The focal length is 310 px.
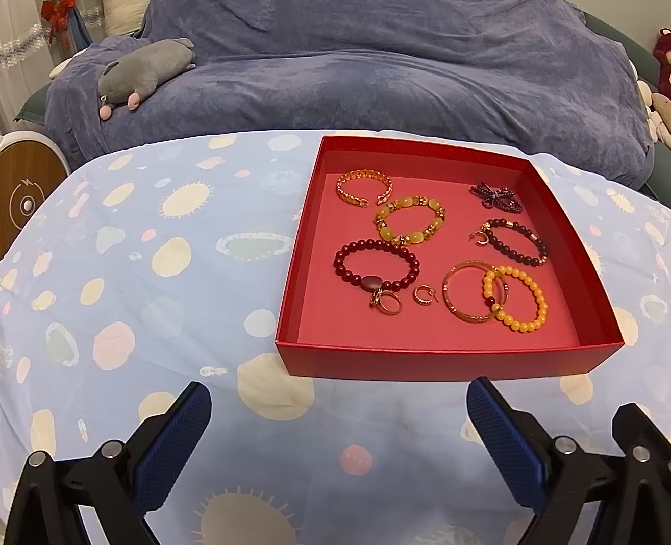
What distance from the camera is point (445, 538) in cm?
12.7

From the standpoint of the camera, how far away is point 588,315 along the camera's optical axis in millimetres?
195

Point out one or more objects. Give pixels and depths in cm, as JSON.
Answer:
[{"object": "blue-grey blanket", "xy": [387, 60], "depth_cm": 83.8}, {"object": "pale blue cloth", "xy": [142, 285], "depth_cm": 25.2}, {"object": "grey plush toy", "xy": [142, 73], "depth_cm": 74.3}]

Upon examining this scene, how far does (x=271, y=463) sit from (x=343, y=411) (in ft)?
0.185

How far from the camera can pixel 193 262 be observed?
0.882ft

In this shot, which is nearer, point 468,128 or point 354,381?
point 354,381

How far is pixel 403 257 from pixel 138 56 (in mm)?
1150

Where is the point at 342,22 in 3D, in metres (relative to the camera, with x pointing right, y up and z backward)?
(0.023, 0.932, -0.895)

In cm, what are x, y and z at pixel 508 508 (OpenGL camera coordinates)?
(11.0, -14.7, -13.4)

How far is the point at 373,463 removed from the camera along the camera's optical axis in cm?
16.2

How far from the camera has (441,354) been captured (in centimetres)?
15.8

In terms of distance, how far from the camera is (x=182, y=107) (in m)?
0.762

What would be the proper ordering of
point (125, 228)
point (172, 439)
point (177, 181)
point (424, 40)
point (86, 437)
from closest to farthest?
1. point (172, 439)
2. point (86, 437)
3. point (125, 228)
4. point (177, 181)
5. point (424, 40)

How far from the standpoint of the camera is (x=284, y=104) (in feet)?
2.474

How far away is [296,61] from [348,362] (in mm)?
1064

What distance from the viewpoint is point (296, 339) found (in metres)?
0.212

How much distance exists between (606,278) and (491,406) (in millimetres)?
300

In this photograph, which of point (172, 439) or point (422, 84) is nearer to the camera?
point (172, 439)
